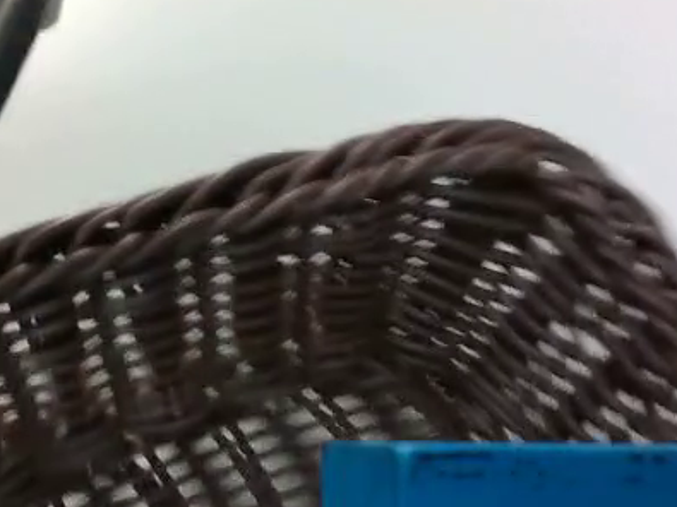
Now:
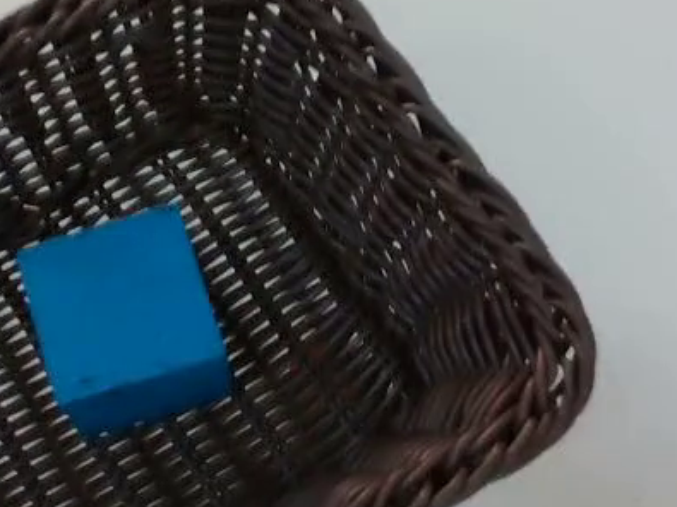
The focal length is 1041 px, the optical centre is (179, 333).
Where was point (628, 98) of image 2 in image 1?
out of view
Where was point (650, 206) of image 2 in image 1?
out of view
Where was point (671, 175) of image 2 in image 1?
out of view
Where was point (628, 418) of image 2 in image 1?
out of view
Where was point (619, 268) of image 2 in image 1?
out of view
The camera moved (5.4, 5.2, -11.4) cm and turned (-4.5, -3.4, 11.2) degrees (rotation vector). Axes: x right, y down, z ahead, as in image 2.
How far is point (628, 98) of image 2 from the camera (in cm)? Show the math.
Same point in image 1: out of view, so can't triangulate
Depth ≈ 56.0 cm
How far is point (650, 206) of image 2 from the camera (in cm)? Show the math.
Same point in image 1: out of view, so can't triangulate
Depth ≈ 53.0 cm
